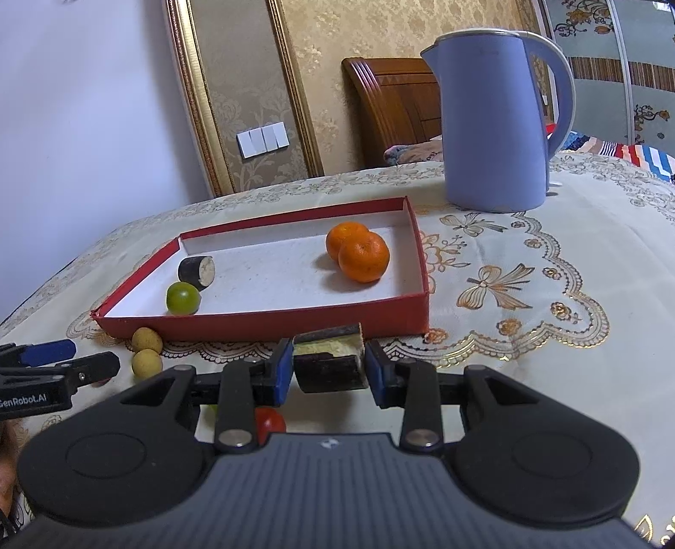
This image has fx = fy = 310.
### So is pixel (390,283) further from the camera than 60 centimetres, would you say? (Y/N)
N

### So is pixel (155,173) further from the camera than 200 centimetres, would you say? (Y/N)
N

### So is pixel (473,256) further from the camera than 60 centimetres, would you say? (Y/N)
N

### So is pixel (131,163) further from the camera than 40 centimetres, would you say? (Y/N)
Y

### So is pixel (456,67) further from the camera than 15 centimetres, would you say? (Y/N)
Y

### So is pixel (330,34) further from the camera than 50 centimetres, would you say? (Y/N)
Y

